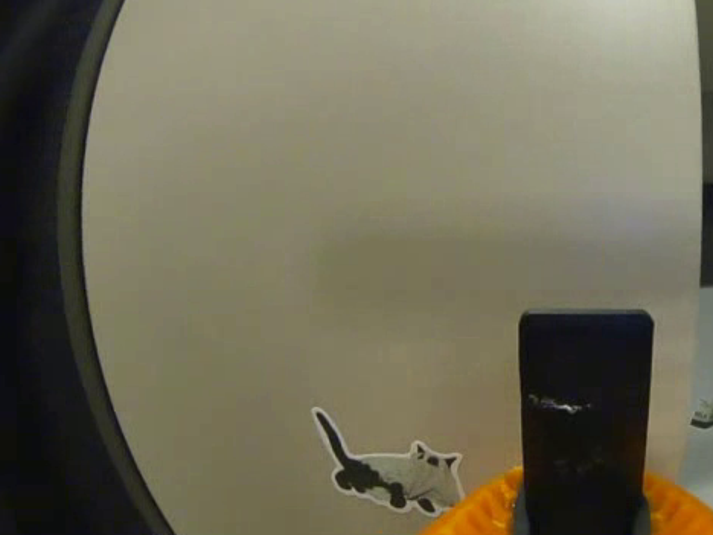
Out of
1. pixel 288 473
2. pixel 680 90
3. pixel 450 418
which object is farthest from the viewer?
pixel 288 473

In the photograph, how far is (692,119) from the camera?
0.11m

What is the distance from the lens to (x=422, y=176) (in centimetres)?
14.1

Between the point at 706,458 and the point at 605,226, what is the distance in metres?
0.45

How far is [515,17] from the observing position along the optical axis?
127mm

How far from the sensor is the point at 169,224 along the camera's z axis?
17.7 centimetres

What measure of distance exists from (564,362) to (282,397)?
4.08 inches

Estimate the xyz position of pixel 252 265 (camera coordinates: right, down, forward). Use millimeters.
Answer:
(-36, 0, 164)

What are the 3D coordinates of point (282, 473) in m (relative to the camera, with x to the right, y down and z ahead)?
(-0.036, 0.086, 0.174)

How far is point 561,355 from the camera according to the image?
0.10 m

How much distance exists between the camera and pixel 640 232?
0.400 ft

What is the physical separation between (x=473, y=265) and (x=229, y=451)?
12.8 cm

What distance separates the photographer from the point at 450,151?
13.8 centimetres

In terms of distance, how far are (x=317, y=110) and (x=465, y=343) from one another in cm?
9.5

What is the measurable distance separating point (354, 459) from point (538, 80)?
0.15 m

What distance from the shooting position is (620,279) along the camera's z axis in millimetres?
126

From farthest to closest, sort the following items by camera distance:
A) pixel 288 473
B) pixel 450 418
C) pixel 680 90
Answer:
pixel 288 473
pixel 450 418
pixel 680 90

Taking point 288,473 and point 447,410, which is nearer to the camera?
point 447,410

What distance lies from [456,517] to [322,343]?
74 millimetres

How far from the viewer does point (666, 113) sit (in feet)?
0.38

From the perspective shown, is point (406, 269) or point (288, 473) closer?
point (406, 269)

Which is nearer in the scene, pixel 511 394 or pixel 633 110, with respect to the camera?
pixel 633 110

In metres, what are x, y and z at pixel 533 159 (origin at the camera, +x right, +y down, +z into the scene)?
(0.049, -0.036, 0.130)
